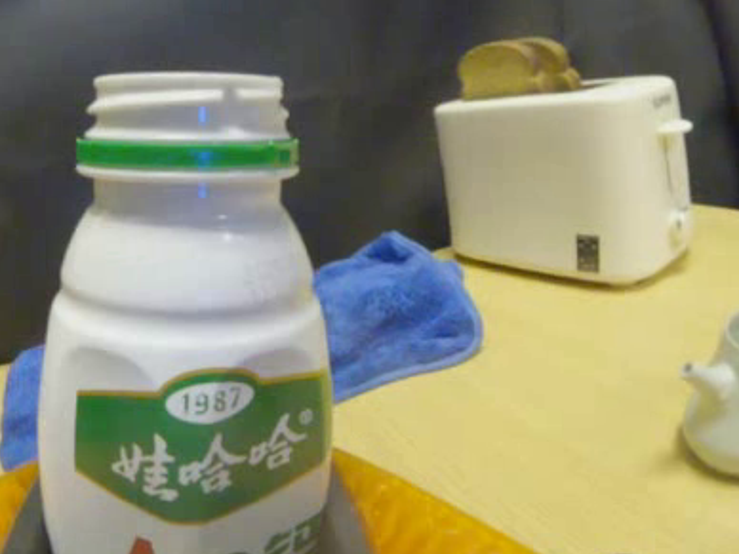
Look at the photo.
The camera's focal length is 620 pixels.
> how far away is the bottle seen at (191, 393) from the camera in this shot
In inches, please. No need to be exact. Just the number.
3
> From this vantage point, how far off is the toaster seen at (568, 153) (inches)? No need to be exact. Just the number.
18
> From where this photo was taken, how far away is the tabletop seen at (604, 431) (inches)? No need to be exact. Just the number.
12
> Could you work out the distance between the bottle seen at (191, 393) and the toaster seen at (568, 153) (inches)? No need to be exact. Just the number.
17
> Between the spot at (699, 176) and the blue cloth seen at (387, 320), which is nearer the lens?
blue cloth seen at (387, 320)
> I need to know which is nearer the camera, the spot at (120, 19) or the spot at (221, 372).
spot at (221, 372)
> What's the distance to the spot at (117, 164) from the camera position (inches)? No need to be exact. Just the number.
3
